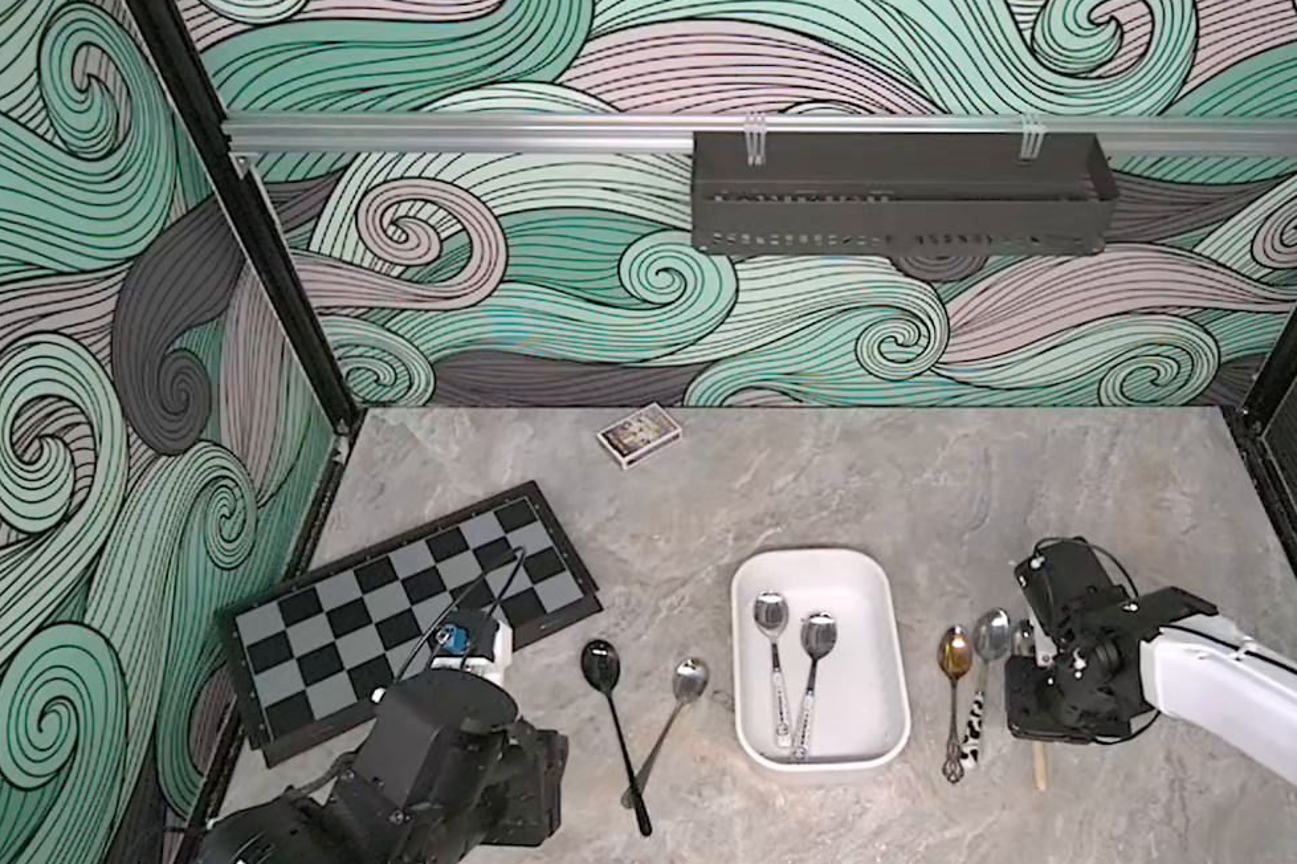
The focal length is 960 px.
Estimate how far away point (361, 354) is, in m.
1.212
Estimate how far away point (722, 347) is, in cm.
120.2
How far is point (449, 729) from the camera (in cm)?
48.8
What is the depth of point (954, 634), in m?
1.000
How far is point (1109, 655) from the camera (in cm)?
65.9
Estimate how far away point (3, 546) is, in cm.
71.9
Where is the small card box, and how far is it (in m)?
(635, 436), 1.191 m
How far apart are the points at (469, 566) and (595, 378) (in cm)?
31.7
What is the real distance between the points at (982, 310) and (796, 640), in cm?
47.0
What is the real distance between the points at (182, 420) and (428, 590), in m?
0.287
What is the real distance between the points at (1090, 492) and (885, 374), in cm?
29.6
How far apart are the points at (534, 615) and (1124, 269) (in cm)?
77.2
